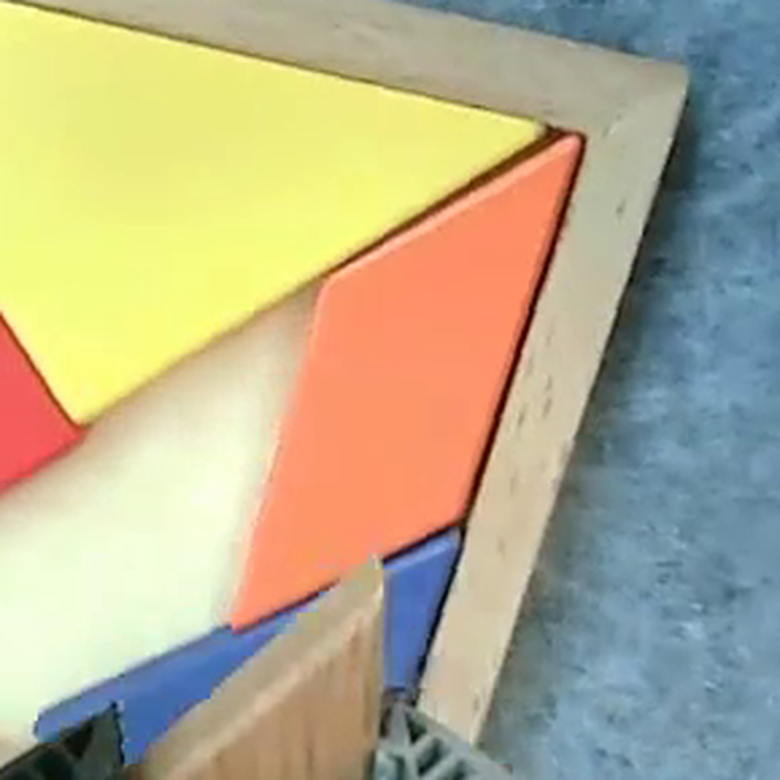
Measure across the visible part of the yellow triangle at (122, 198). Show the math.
True span ~ 4.8 cm
Opposite edges: (72, 417), (160, 36)
Apparent span = sqrt((160 - 72)**2 + (417 - 36)**2) = 391 px
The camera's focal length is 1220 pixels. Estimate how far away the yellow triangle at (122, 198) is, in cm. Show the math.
Depth = focal length * true span / apparent span = 1220 * 4.8 / 391 = 15.0 cm
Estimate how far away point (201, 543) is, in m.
0.169
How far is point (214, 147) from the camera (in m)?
0.148
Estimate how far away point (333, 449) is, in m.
0.156
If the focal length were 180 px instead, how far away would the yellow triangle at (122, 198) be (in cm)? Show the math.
Depth = focal length * true span / apparent span = 180 * 4.8 / 391 = 2.2 cm
